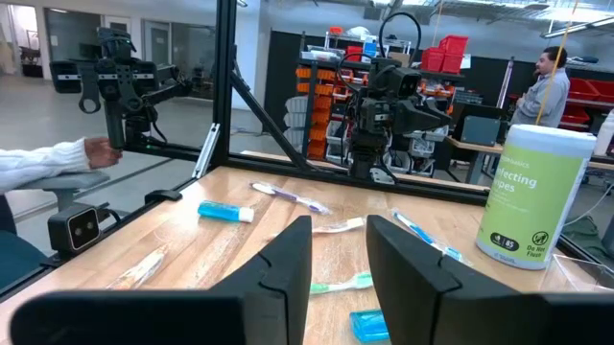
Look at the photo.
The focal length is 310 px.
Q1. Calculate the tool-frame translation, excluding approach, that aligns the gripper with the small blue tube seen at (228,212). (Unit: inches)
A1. 5.7 inches left, then 7.2 inches down

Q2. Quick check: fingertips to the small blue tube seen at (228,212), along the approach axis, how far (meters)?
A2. 0.365 meters

